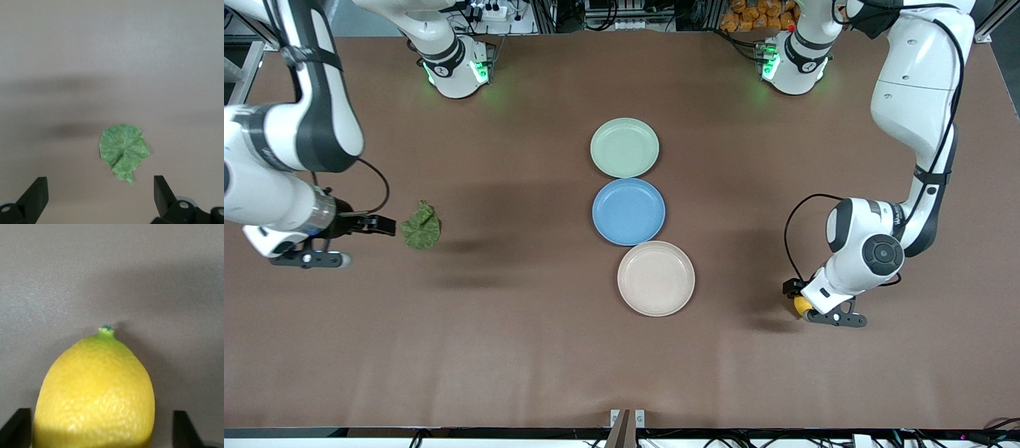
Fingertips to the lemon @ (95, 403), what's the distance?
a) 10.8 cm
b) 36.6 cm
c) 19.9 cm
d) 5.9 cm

d

